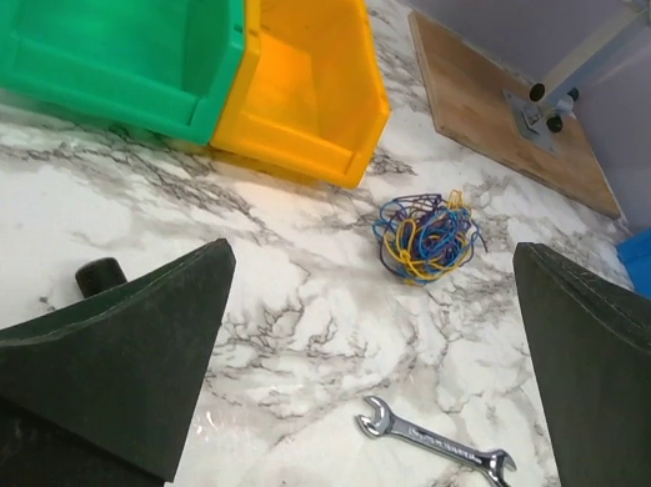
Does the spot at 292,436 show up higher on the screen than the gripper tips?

No.

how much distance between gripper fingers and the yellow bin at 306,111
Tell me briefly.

31.1 centimeters, roughly.

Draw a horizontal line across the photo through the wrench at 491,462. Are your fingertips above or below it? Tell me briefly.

In the photo, the fingertips are above the wrench at 491,462.

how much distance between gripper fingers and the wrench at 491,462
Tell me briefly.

29.6 centimeters, roughly.

